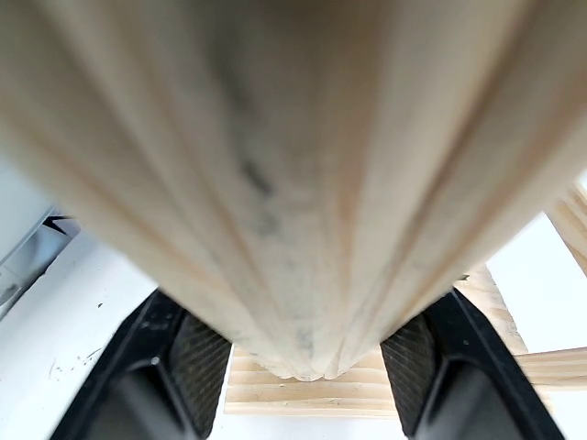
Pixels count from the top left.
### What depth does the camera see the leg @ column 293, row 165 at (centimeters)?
4.8

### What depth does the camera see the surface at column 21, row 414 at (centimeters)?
17.5

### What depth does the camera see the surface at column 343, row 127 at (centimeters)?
4.3

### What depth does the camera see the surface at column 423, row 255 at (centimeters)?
5.4

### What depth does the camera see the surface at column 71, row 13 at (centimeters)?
3.9

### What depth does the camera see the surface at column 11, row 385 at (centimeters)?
18.4

